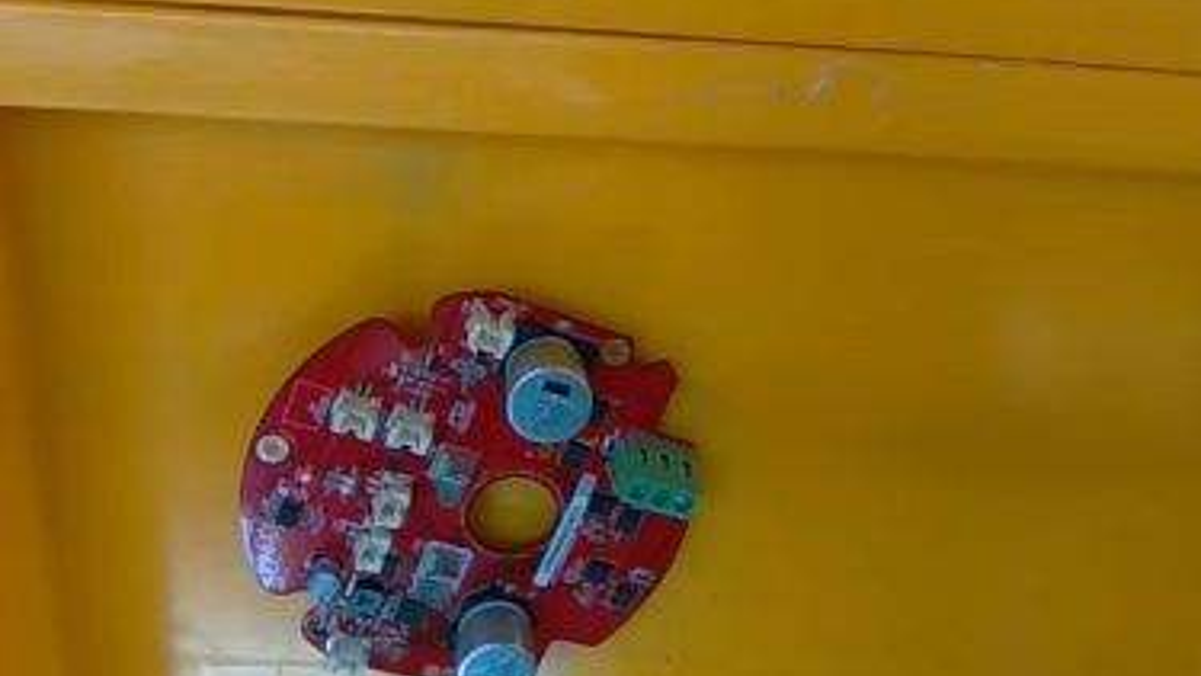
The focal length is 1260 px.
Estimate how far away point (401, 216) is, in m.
0.248
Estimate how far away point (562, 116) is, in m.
0.181
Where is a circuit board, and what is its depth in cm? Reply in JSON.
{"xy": [369, 482], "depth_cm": 25.2}
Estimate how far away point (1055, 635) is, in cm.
29.3
